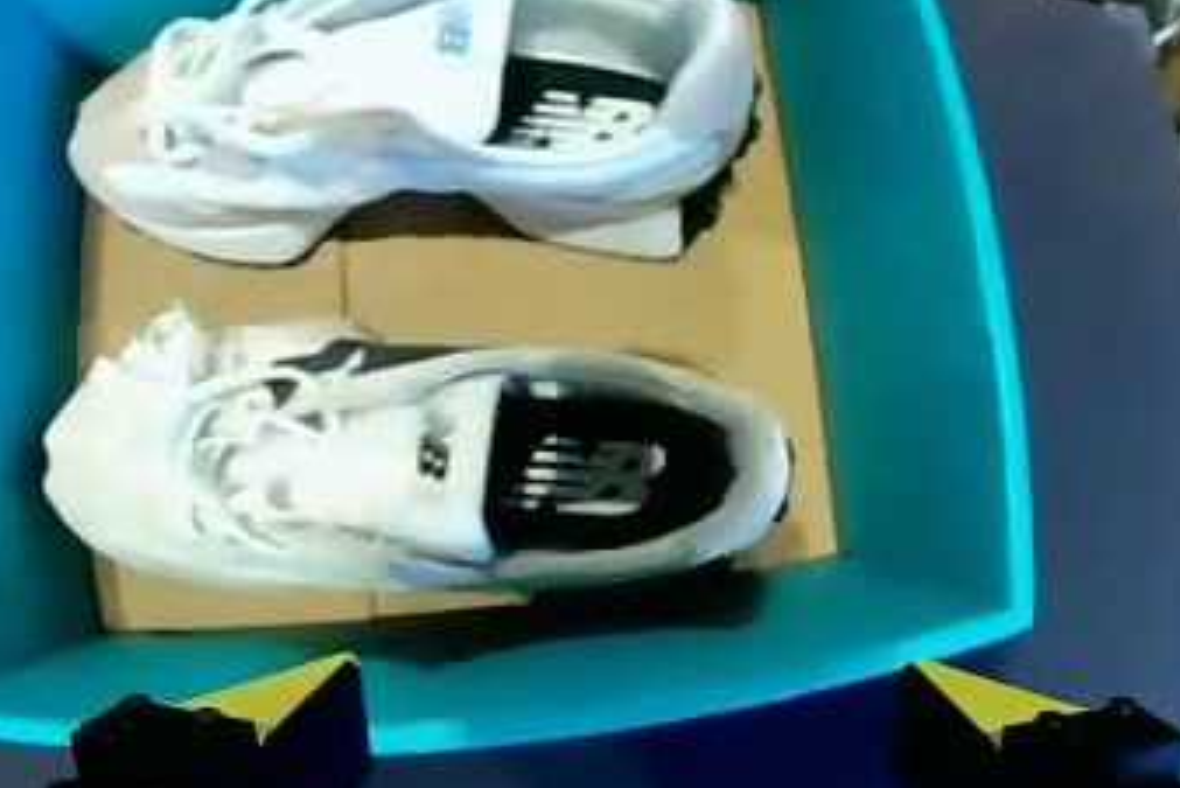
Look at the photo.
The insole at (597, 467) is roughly 2in across.
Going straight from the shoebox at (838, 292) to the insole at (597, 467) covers 6in.
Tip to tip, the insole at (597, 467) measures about 3in.
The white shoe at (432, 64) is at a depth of 8in.
